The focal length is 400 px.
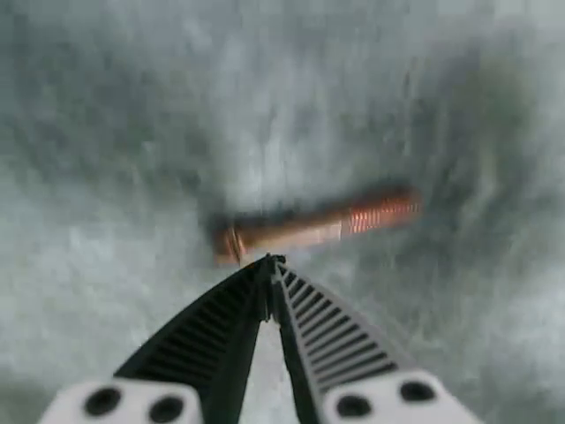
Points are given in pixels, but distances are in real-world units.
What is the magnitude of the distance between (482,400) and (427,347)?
0.124ft

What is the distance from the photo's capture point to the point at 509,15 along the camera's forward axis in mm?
135

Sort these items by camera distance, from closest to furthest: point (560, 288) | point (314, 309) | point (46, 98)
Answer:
point (314, 309), point (46, 98), point (560, 288)

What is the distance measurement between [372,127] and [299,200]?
3.7 centimetres

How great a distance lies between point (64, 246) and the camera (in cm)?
15.2

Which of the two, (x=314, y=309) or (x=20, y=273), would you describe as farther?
(x=20, y=273)

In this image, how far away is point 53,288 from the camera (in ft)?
0.51

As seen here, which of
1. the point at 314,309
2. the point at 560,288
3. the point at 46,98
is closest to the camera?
the point at 314,309

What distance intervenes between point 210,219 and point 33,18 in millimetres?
89

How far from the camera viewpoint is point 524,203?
0.491ft

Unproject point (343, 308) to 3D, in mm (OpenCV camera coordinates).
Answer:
(16, 26, 106)

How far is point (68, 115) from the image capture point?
0.458 feet

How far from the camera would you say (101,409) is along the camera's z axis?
7.3 centimetres

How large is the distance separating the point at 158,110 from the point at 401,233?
0.10 m

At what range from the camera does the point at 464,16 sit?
0.442ft

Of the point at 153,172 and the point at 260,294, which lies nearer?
the point at 260,294

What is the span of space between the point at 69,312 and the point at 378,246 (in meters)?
0.12

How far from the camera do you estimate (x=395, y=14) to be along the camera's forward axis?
134 millimetres

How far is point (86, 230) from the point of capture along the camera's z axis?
0.15m

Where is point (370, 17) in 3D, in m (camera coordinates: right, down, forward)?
(0.029, -0.065, 0.134)

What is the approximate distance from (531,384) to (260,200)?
14.2cm

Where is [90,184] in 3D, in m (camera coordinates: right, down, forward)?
(-0.070, -0.010, 0.146)

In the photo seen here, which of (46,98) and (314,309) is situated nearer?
(314,309)
